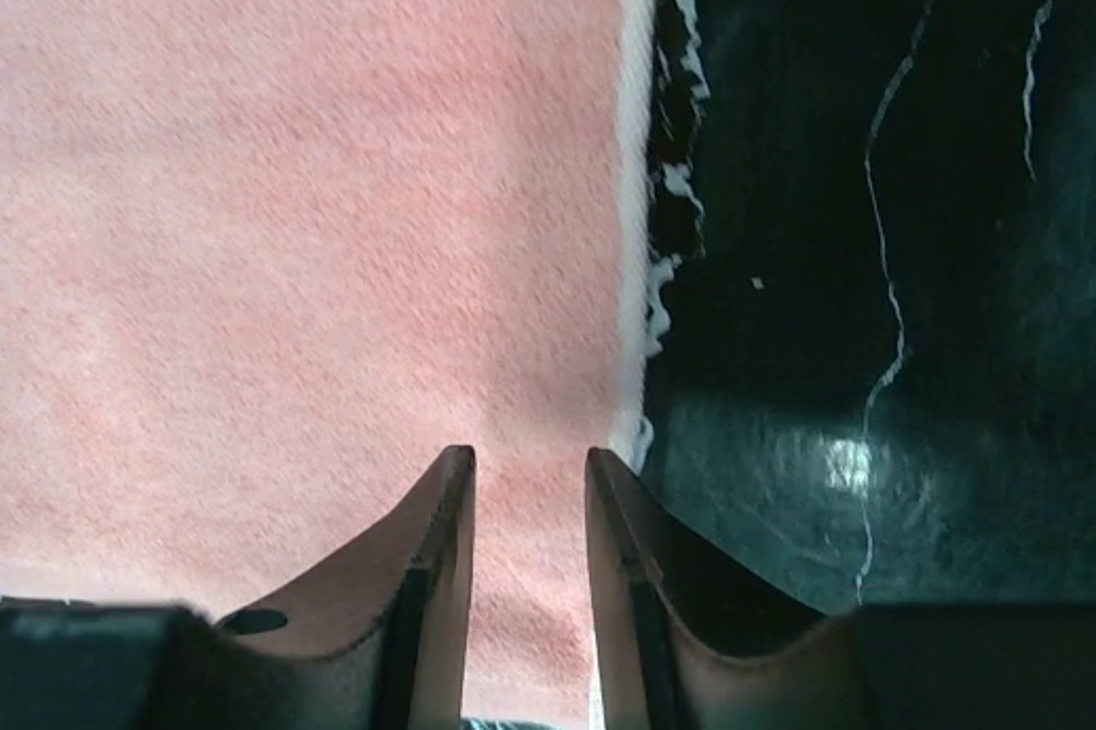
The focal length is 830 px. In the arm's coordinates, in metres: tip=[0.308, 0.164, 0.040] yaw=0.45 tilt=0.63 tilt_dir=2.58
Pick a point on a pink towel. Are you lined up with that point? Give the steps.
Pink towel: at (250, 193)
Going straight down, the gripper lands at: (578, 410)
Error right in the picture ≈ -0.072 m
Error up in the picture ≈ 0.044 m
Picture right, in the arm's axes = (cos(yaw), sin(yaw)) = (cos(0.45), sin(0.45)) = (0.900, 0.435)
Picture up, in the arm's axes = (-sin(yaw), cos(yaw)) = (-0.435, 0.900)
Move = error right × picture right + error up × picture up = -0.072 × (0.900, 0.435) + 0.044 × (-0.435, 0.900) = (-0.084, 0.008) m
Goal = tip + move = (0.308, 0.164) + (-0.084, 0.008) = (0.224, 0.172) m
Distance to move = √((-0.084)² + 0.008²) = 0.084 m
Lined up (within 0.02 m)? 0.084 ≥ 0.02, so no
